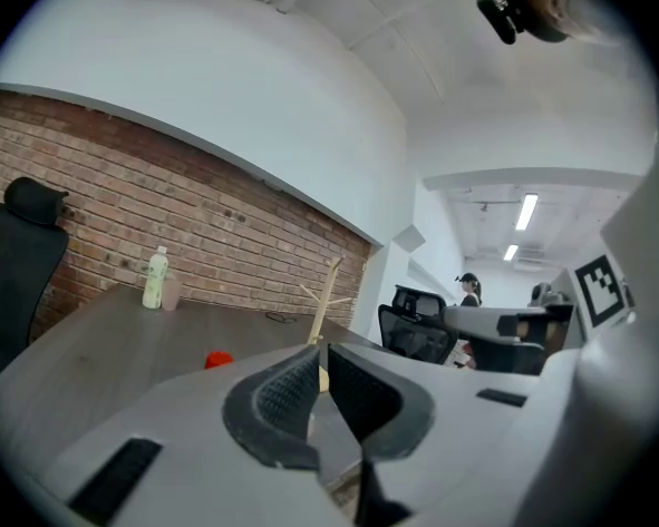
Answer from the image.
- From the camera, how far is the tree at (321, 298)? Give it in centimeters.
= 42.9
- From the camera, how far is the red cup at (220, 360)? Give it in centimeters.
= 26.6
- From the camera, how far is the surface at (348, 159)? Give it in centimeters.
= 101.3
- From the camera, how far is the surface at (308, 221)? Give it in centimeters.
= 103.2
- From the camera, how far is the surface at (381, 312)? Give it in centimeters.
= 108.3
